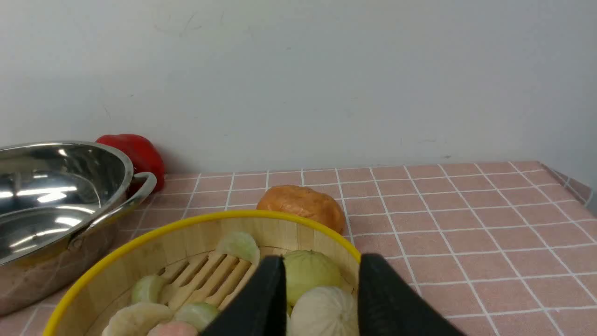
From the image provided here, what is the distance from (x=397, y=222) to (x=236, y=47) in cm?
28.9

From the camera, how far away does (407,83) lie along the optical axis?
551 mm

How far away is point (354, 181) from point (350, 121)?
8.5 cm

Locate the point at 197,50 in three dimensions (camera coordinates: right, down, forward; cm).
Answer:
(-13.7, -15.6, 53.0)

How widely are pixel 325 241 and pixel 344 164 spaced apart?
0.27 m

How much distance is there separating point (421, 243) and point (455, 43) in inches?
10.24

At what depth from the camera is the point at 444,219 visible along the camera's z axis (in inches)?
18.46

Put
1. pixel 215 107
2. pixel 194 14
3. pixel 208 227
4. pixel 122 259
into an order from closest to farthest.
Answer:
pixel 122 259, pixel 208 227, pixel 194 14, pixel 215 107

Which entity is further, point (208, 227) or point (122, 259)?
point (208, 227)

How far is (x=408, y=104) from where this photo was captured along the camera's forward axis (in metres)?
0.56

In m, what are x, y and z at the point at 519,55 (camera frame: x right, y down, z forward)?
(0.266, -0.151, 0.533)

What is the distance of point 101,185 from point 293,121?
0.819ft

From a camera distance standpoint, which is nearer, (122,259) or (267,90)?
(122,259)

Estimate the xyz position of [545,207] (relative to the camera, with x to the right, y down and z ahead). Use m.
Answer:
(0.269, 0.037, 0.481)

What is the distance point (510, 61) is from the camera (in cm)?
53.7

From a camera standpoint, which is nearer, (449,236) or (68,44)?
(449,236)

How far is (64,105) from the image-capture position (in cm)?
56.5

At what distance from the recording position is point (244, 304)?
89 mm

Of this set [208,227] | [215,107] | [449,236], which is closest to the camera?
[208,227]

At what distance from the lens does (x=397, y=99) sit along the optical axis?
22.08 inches

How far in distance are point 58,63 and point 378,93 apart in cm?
41.0

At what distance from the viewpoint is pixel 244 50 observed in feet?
1.74

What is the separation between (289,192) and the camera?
423 mm
